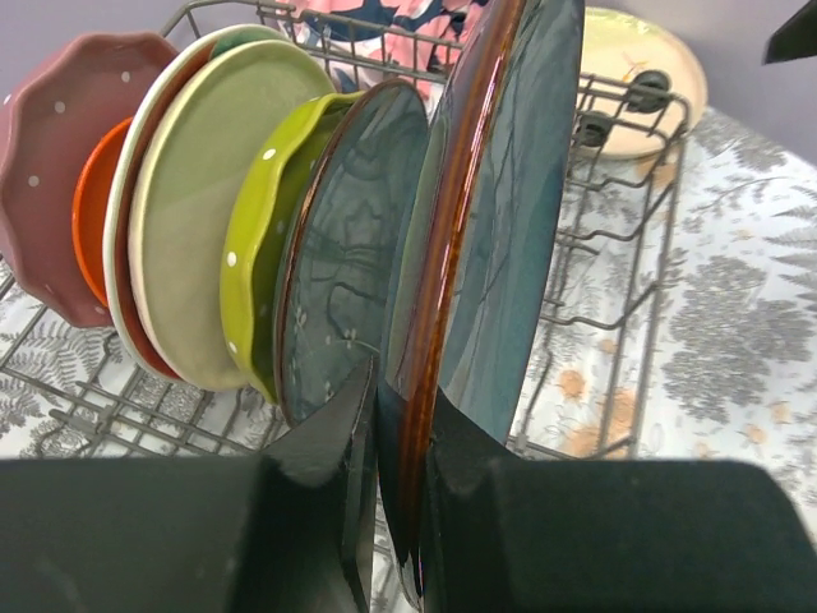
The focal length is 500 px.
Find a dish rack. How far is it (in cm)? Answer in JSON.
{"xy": [123, 414], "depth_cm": 36.9}
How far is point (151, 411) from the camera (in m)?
0.361
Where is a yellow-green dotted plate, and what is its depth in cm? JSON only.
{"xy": [276, 179], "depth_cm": 22.3}
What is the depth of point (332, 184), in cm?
21.5
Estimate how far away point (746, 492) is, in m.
0.032
